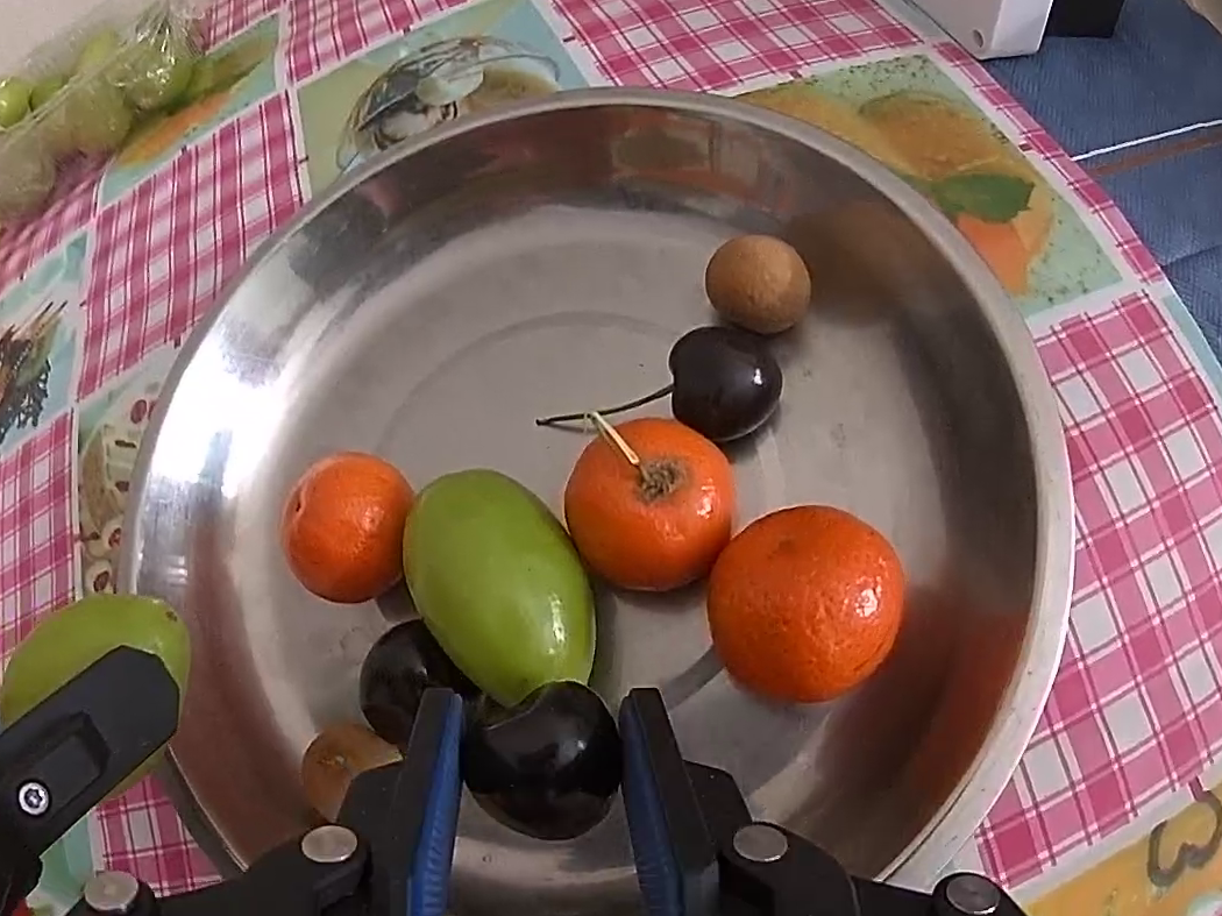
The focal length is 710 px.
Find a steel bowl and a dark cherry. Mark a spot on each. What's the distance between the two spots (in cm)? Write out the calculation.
Steel bowl: at (508, 271), depth ≈ 19.9 cm
Dark cherry: at (539, 765), depth ≈ 10.8 cm
Gap in the image plane ≈ 11.3 cm
Depth gap = 19.9 − 10.8 = 9.1 cm
Distance = √(gap in the image plane² + depth gap²) = √(11.3² + 9.1²) = 14.5 cm
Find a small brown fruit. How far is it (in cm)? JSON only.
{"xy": [759, 286], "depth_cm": 15.6}
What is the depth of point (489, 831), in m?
0.155
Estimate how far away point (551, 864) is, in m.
0.148
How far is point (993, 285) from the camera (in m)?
0.125
